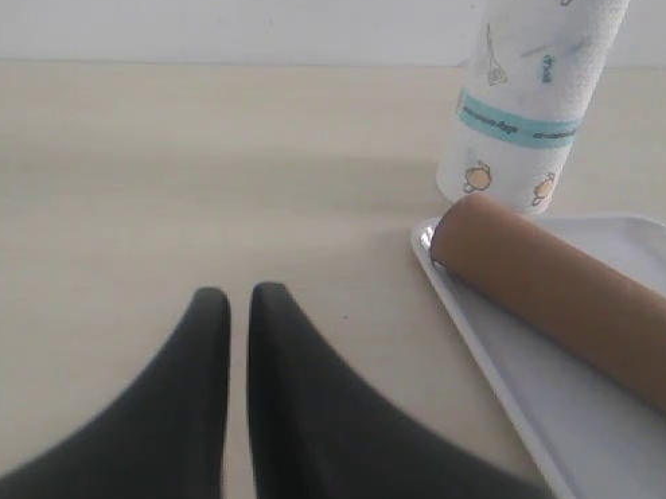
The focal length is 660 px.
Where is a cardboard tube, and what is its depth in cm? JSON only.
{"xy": [614, 323], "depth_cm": 32.9}
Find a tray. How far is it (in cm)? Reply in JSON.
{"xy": [599, 445], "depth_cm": 30.6}
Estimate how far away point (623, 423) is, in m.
0.32
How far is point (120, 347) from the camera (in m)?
0.34
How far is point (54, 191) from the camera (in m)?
0.46
